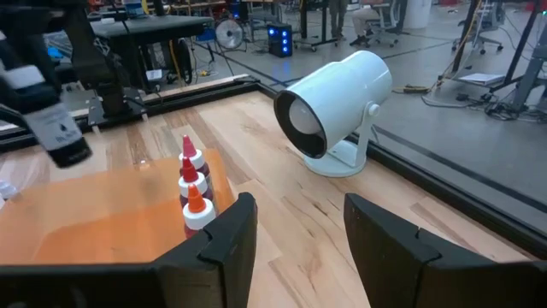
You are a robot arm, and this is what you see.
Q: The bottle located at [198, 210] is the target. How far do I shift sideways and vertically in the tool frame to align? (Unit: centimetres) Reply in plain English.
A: The in-plane displacement from the gripper axis to the bottle located at [198, 210] amounts to 7.8 cm to the left and 7.5 cm down.
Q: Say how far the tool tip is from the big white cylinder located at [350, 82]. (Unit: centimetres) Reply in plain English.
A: Right now, the big white cylinder located at [350, 82] is 29.9 cm from the gripper tips.
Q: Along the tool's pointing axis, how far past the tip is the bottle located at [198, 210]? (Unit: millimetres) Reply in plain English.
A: In the pointing direction, the distance still to close between the jaws and the bottle located at [198, 210] is 116 mm.
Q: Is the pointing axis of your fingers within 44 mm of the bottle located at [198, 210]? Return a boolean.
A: false
